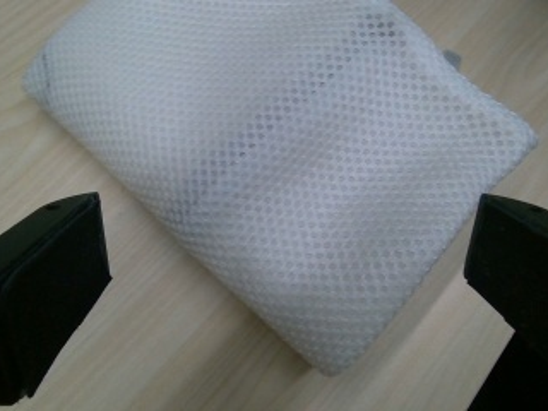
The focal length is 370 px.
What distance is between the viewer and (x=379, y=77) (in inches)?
6.12

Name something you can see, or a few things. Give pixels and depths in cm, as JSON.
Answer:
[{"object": "bag", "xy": [288, 168], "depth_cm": 14.9}]

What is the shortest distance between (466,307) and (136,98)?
176 millimetres

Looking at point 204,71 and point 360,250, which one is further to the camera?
point 204,71

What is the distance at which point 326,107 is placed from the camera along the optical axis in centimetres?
15.4

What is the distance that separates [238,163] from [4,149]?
0.126 m

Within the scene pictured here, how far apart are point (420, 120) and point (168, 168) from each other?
0.104m

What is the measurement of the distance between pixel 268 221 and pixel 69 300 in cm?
8.1

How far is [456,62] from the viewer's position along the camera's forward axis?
0.220m

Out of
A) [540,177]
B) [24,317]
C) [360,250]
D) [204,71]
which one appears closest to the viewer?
[24,317]

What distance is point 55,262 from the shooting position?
0.070m

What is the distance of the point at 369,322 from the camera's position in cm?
13.3

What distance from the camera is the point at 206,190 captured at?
0.481ft

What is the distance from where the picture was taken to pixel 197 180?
0.148m

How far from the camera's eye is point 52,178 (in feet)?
0.583

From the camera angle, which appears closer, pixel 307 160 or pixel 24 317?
pixel 24 317

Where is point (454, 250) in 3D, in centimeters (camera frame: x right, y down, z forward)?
(8.8, 2.2, 18.3)

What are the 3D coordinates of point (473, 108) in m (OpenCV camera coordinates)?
(0.079, -0.039, 0.150)
